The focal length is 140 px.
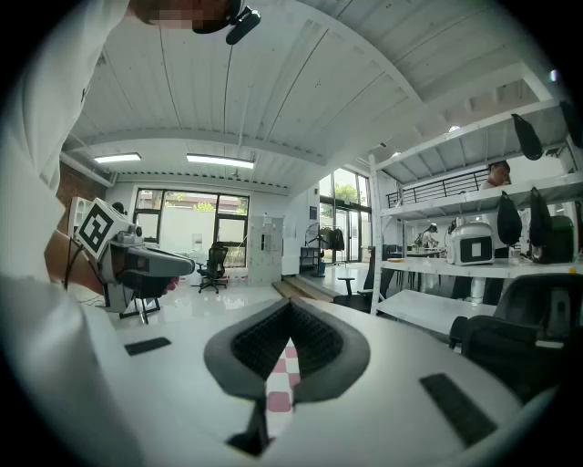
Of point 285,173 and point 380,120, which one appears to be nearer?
point 380,120

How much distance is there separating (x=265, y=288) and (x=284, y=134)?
3.167 m

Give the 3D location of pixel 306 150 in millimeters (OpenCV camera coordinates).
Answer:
(271, -1499, 2321)

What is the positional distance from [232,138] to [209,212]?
2343 millimetres

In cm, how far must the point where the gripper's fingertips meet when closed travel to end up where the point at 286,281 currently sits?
344.7

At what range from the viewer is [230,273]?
10.760 ft

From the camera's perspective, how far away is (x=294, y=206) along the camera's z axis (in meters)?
4.204

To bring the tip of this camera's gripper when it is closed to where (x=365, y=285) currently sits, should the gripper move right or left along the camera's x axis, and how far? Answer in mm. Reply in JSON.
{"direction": "right", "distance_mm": 962}

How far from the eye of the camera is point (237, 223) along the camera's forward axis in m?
3.747

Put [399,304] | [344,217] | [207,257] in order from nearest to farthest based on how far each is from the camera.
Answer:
[399,304], [207,257], [344,217]

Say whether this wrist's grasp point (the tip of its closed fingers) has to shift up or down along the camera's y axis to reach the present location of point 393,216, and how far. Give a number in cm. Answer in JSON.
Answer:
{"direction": "up", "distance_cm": 18.8}

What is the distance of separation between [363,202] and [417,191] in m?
2.460

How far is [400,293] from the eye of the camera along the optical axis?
111.0 cm

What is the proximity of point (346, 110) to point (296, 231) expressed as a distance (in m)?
3.183

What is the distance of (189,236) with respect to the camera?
3.211m

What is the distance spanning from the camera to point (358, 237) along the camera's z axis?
18.298 feet

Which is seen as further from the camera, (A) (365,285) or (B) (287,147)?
(B) (287,147)

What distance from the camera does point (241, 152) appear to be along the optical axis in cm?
234.9

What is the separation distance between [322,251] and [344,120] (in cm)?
349.7

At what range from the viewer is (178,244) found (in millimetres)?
3059

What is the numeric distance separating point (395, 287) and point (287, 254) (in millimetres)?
2751

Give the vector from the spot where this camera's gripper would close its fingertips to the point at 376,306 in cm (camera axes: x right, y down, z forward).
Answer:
(71.4, 56.4, 85.4)

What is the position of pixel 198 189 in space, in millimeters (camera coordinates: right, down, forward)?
(-2571, -1174, 3260)

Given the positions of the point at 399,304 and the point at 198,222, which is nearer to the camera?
the point at 399,304

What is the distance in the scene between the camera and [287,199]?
413.7 cm

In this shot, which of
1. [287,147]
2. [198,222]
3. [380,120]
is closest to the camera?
[380,120]

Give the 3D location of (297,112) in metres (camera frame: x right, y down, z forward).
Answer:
(0.073, -1.569, 1.473)
